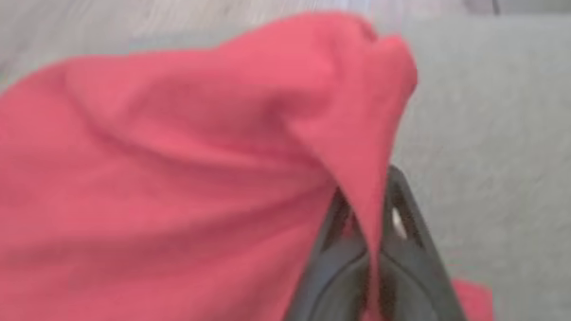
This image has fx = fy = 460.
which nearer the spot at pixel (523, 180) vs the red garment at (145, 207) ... the red garment at (145, 207)
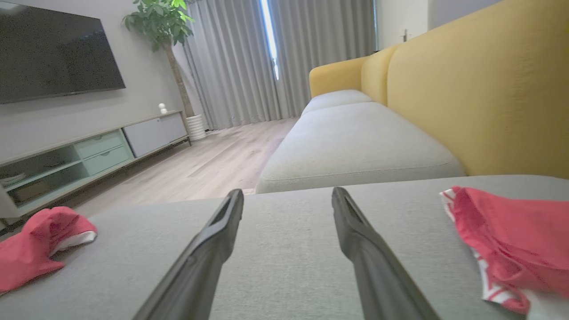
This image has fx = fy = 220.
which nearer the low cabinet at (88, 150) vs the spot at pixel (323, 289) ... the spot at pixel (323, 289)
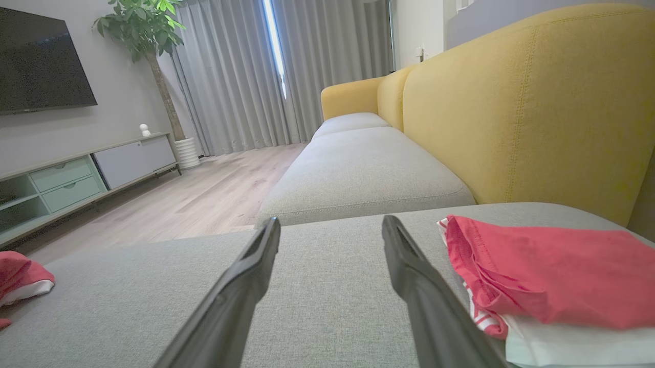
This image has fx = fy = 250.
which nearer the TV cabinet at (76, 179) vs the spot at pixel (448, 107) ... the spot at pixel (448, 107)
